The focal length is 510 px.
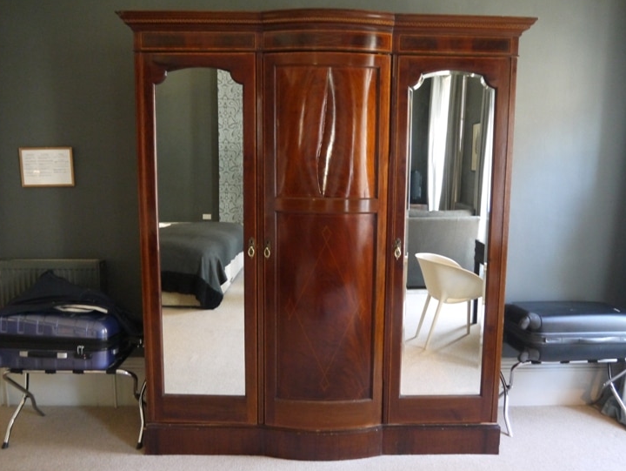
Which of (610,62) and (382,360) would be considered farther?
(610,62)

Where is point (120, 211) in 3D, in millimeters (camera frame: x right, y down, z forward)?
(-1055, -129, 2819)

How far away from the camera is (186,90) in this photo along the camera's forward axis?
2260 mm

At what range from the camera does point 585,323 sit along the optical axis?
2.57 m

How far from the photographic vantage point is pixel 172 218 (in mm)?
2317

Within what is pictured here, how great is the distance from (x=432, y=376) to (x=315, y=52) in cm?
156

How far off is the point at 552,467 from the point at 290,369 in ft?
4.31

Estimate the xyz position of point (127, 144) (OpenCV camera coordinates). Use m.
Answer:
(-1.00, -0.49, 2.77)

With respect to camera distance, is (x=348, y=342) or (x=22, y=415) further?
(x=22, y=415)

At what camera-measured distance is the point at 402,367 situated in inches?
94.4

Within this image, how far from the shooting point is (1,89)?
2.74 meters

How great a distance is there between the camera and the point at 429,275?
7.76 ft

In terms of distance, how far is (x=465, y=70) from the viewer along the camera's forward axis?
2250 millimetres

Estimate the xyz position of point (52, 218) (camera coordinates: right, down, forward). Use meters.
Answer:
(-1.43, -0.09, 2.83)

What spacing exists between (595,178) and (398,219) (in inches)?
53.3

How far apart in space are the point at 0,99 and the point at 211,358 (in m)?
1.80

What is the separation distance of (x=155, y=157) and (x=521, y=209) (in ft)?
6.44

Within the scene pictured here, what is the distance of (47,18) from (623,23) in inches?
121

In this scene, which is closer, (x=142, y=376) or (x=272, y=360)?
(x=272, y=360)

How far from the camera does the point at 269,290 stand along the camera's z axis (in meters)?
2.31

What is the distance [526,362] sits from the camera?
2.61 meters
